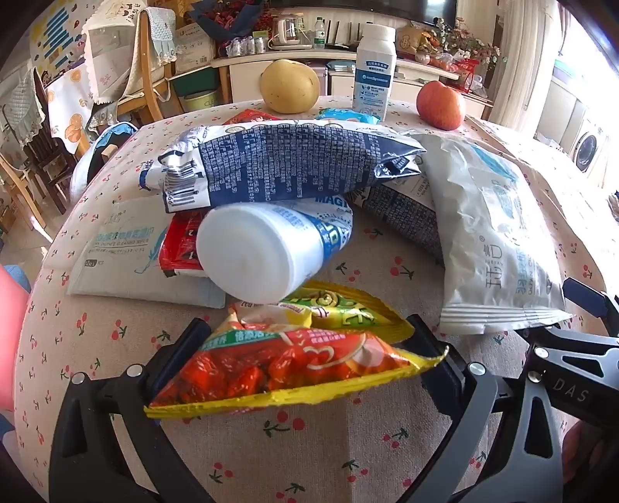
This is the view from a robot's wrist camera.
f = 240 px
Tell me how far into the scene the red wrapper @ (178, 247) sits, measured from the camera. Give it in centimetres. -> 9.5 cm or so.
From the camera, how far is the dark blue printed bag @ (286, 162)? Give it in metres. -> The depth is 0.097 m.
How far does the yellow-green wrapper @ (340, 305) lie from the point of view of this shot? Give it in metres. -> 0.087 m or so.
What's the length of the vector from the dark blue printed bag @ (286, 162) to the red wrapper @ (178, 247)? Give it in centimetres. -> I'd say 6.1 cm.
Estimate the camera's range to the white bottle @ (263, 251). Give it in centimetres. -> The depth is 7.0 cm.
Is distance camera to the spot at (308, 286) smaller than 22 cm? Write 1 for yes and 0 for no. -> 1
